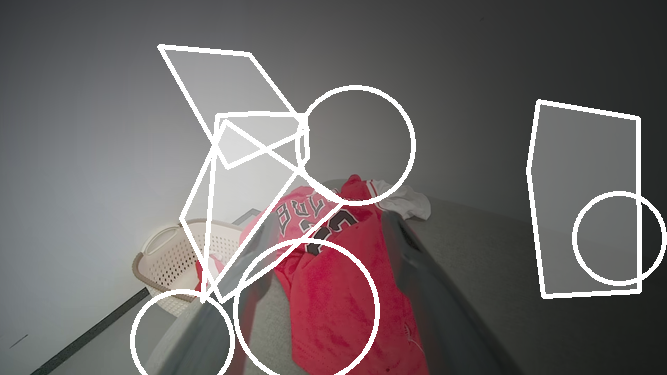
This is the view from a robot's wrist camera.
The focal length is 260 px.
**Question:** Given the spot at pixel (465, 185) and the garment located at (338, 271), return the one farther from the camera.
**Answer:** spot at pixel (465, 185)

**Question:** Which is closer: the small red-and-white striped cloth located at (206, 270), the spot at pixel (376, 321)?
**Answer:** spot at pixel (376, 321)

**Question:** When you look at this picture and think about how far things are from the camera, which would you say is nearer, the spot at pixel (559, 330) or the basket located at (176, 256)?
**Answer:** spot at pixel (559, 330)

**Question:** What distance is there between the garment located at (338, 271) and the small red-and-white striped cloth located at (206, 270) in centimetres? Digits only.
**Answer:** 61.7

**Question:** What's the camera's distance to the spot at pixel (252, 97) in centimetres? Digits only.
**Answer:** 77.6

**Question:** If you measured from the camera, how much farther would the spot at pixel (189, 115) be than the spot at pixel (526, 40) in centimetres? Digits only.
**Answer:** 19.4

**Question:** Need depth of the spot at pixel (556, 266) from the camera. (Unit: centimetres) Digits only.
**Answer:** 35.9

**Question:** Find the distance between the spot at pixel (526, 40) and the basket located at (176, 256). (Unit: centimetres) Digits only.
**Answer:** 99.4

